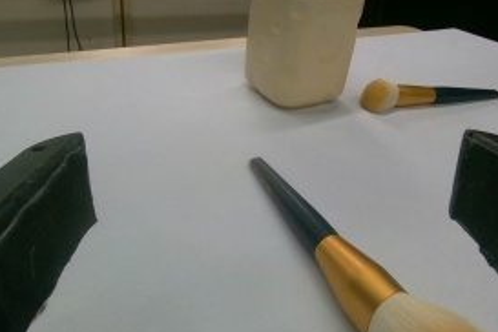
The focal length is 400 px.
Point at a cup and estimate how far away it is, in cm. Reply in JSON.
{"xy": [305, 4], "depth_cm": 31.7}
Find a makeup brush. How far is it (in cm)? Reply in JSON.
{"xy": [391, 316], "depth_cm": 15.4}
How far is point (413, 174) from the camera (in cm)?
29.2
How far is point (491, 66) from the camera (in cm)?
52.8
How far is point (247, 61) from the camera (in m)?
0.394
